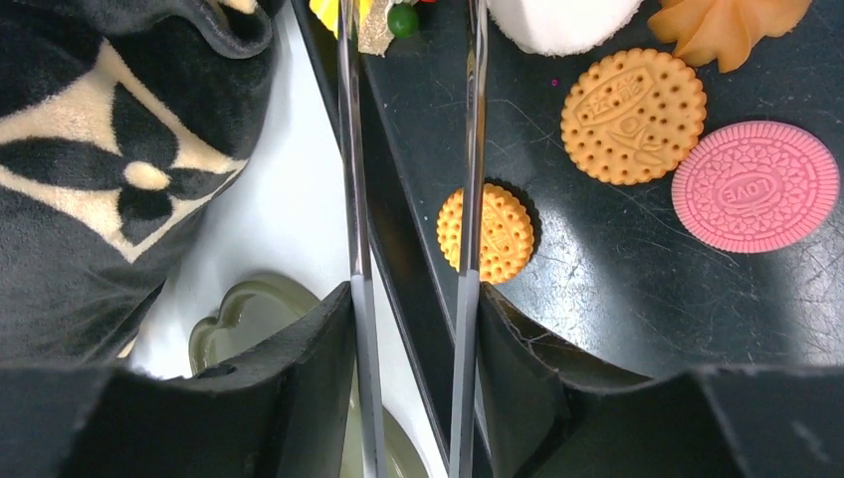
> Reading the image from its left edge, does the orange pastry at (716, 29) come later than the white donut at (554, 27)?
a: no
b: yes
b
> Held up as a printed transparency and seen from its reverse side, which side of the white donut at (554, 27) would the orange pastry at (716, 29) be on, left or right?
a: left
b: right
a
